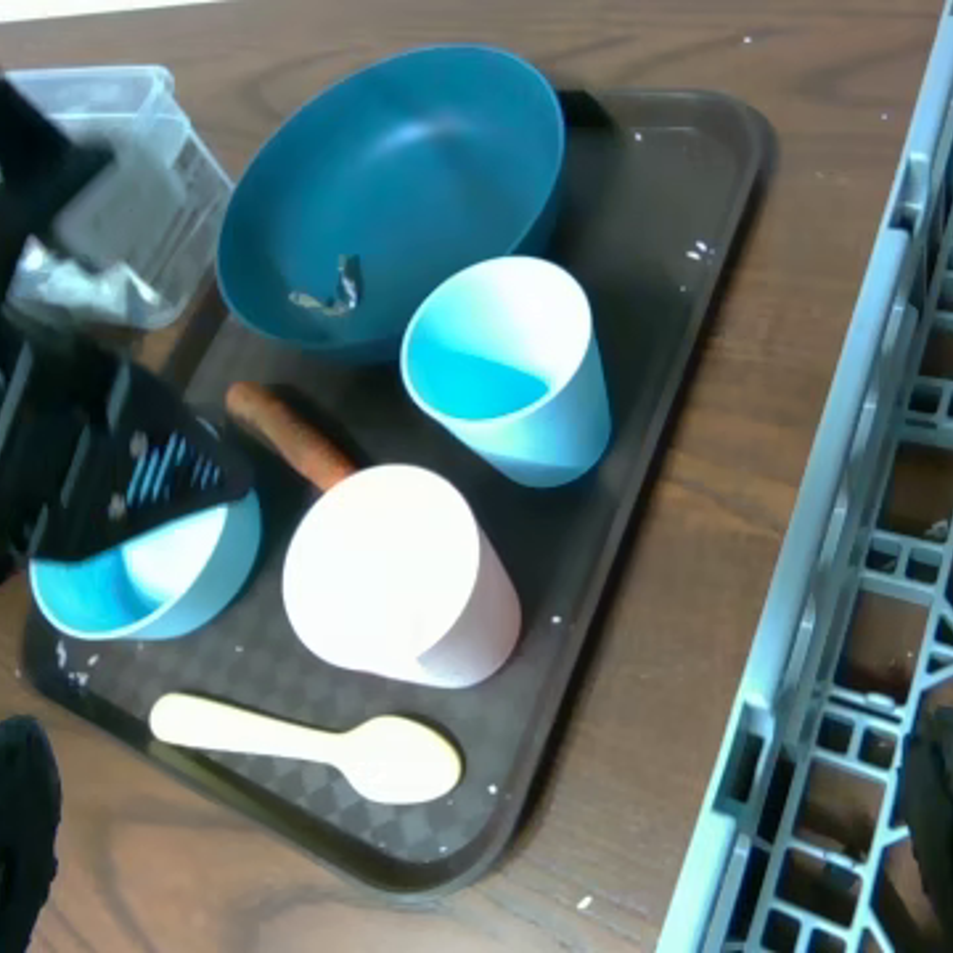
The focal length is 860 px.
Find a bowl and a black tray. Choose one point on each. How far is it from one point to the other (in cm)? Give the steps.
Bowl: pixel (398, 186), depth ≈ 50.4 cm
Black tray: pixel (668, 149), depth ≈ 44.7 cm
Gap across the image ≈ 14.5 cm
Depth gap = 50.4 - 44.7 = 5.7 cm
Straight-line distance = √(gap across the image² + depth gap²) = √(14.5² + 5.7²) = 15.6 cm
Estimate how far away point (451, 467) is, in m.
0.41
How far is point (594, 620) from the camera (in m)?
0.36
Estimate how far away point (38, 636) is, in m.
0.47
